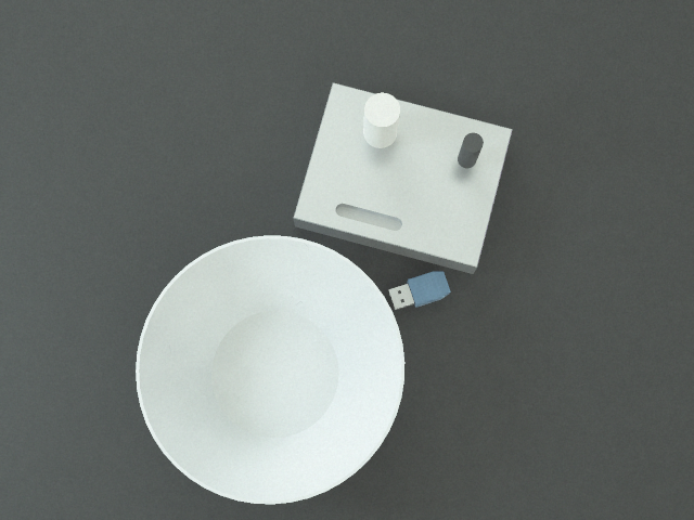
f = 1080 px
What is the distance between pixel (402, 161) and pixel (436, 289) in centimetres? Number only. 7.5
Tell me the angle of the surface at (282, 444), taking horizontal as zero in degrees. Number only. 48
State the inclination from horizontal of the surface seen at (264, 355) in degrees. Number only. 0
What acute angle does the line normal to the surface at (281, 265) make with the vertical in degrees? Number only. 49
